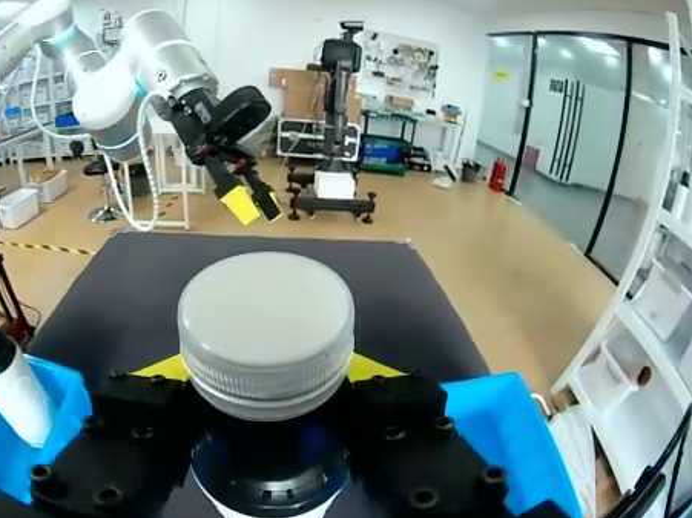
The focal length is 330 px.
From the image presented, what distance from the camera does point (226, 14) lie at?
296.7 cm

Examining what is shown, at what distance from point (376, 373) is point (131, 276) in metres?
0.539

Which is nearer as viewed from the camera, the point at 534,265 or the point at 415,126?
the point at 534,265

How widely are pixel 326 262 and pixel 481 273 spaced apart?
1.889 m

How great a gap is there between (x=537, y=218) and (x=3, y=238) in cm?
531.6

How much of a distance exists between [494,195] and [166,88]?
13.752 ft

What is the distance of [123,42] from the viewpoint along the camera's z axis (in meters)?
0.309

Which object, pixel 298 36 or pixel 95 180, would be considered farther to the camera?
pixel 298 36

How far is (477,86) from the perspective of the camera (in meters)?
4.202

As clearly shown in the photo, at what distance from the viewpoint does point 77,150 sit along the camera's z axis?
5.604ft

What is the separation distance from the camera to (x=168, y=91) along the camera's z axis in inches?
12.46

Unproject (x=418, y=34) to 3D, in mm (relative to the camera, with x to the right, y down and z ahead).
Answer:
(1157, -3029, 3636)

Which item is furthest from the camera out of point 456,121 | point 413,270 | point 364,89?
point 456,121

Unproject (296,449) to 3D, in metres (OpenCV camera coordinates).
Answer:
(-0.011, 0.054, 0.080)

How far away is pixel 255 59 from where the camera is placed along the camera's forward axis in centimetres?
337.0

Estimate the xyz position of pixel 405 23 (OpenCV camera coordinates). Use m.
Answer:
(0.984, -3.131, 3.525)

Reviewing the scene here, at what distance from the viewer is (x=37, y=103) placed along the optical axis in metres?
2.394

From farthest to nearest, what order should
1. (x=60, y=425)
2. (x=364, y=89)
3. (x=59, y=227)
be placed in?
(x=364, y=89), (x=59, y=227), (x=60, y=425)

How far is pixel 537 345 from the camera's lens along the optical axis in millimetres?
1624

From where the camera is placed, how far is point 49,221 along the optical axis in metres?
1.759

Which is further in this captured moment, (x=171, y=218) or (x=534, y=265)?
(x=534, y=265)

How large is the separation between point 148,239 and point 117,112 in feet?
1.057

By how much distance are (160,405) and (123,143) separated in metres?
0.481
